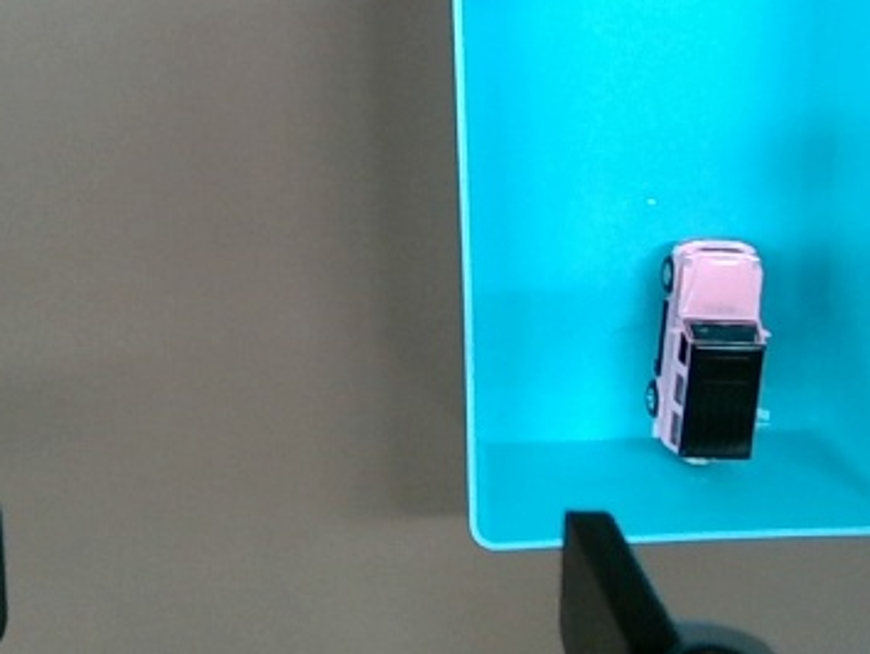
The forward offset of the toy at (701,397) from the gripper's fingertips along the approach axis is 14.6 in.
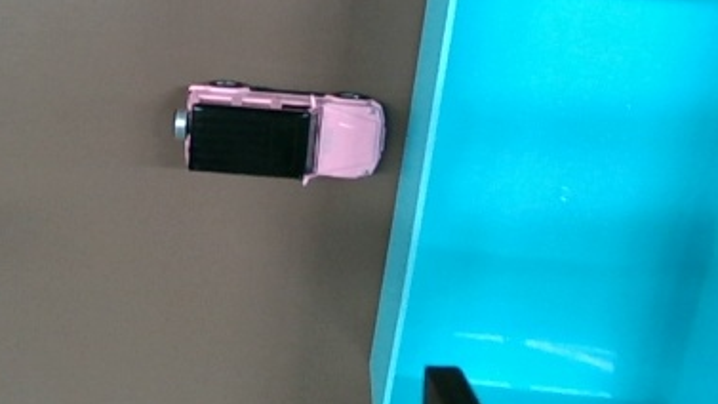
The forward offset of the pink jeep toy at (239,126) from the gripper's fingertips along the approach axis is 11.3 in.
